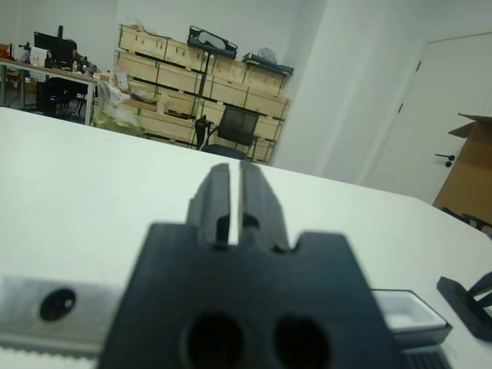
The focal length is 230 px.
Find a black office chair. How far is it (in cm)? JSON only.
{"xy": [233, 127], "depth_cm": 249.7}
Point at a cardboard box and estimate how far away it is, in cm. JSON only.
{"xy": [469, 165], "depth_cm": 159.2}
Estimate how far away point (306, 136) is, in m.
2.743
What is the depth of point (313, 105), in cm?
264.1
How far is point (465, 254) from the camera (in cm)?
43.5
